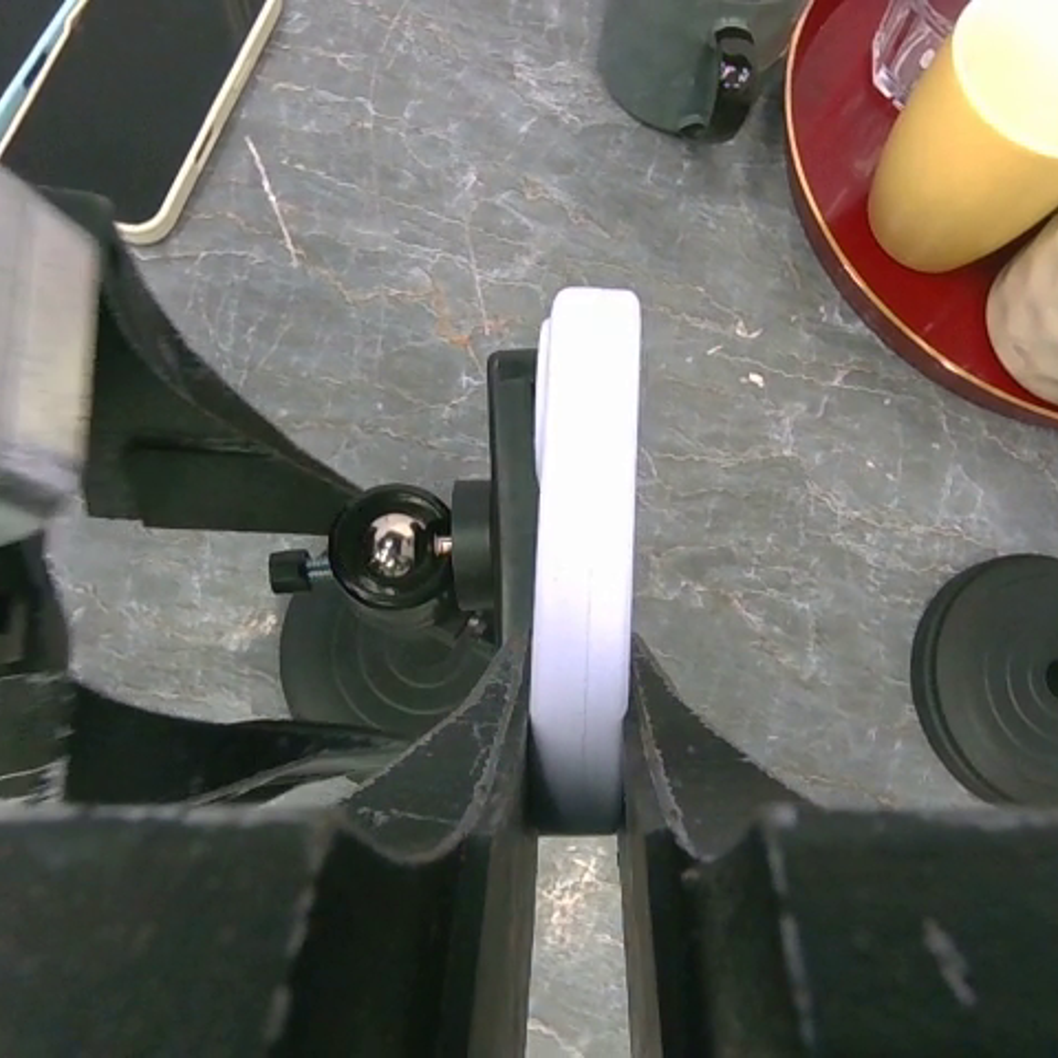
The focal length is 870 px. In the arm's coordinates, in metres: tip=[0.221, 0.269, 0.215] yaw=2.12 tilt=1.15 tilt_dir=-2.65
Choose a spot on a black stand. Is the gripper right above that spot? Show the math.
Black stand: pixel (1045, 682)
Going straight down, the gripper lands at: (577, 651)
Offset right in the image ≈ 0.213 m
Offset up in the image ≈ 0.015 m, ignoring height (the point only appears below the landing spot because of the viewpoint)
Image right, in the arm's axes = (cos(yaw), sin(yaw)) = (cos(2.12), sin(2.12)) = (-0.522, 0.853)
Image up, in the arm's axes = (-sin(yaw), cos(yaw)) = (-0.853, -0.522)
Move = offset right * image right + offset up * image up = 0.213 * (-0.522, 0.853) + 0.015 * (-0.853, -0.522) = (-0.124, 0.174) m
Goal = tip + move = (0.221, 0.269) + (-0.124, 0.174) = (0.097, 0.443) m
Length of the move = sqrt((-0.124)^2 + 0.174^2) = 0.214 m
Lined up (within 0.02 m)? 0.214 >= 0.02, so no
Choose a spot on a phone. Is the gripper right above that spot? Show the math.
Phone: pixel (124, 111)
Going straight down, the gripper lands at: (577, 651)
Offset right in the image ≈ -0.178 m
Offset up in the image ≈ 0.259 m
Image right, in the arm's axes = (cos(yaw), sin(yaw)) = (cos(2.12), sin(2.12)) = (-0.522, 0.853)
Image up, in the arm's axes = (-sin(yaw), cos(yaw)) = (-0.853, -0.522)
Move = offset right * image right + offset up * image up = -0.178 * (-0.522, 0.853) + 0.259 * (-0.853, -0.522) = (-0.128, -0.287) m
Goal = tip + move = (0.221, 0.269) + (-0.128, -0.287) = (0.093, -0.018) m
Length of the move = sqrt((-0.128)^2 + (-0.287)^2) = 0.314 m
Lined up (within 0.02 m)? 0.314 >= 0.02, so no
